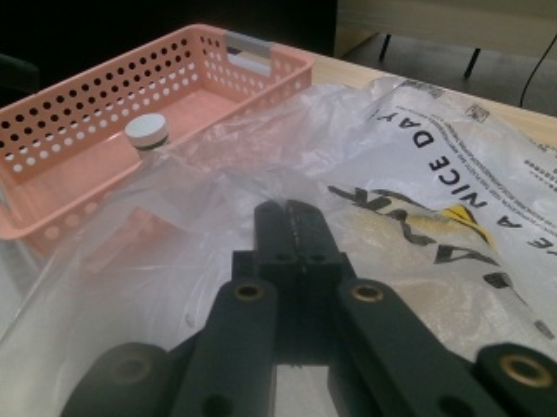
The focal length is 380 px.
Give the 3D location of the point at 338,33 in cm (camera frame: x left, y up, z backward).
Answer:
(-28.5, 84.0, -183.4)

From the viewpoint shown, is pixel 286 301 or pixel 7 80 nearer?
pixel 286 301

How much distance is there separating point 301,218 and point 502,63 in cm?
200.6

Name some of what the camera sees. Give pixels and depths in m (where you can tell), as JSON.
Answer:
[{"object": "basket", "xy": [143, 112]}, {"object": "bag", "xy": [437, 200], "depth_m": 0.281}]

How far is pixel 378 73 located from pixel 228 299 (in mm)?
481

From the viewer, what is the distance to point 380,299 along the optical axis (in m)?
0.070

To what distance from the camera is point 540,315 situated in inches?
9.10

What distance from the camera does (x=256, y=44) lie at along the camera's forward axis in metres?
0.388

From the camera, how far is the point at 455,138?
0.286 metres

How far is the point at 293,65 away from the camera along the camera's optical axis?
14.32 inches

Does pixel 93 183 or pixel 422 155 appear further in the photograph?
pixel 93 183

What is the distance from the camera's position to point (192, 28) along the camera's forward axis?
46.1 centimetres

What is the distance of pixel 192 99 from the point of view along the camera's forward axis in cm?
49.0

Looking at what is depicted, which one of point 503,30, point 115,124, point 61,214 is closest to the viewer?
point 61,214

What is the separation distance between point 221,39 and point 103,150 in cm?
19.0

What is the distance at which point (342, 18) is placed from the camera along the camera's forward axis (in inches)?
65.79

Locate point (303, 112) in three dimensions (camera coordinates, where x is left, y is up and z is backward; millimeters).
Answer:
(-20, 80, -316)

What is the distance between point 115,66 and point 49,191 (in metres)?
0.160
